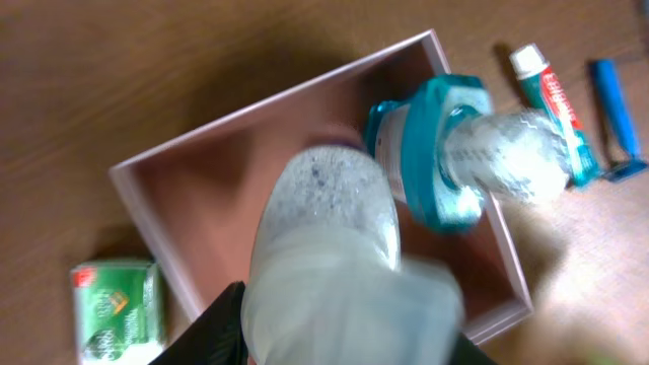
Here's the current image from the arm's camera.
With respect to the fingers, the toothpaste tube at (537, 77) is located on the right.
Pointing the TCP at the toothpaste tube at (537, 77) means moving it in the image up.
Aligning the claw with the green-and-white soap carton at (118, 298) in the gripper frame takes one hundred fifty-five millimetres to the left and one hundred twelve millimetres down.
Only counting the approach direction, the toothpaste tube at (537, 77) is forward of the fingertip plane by two hundred twenty millimetres.
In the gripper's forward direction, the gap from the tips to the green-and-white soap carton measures one hundred nine millimetres.
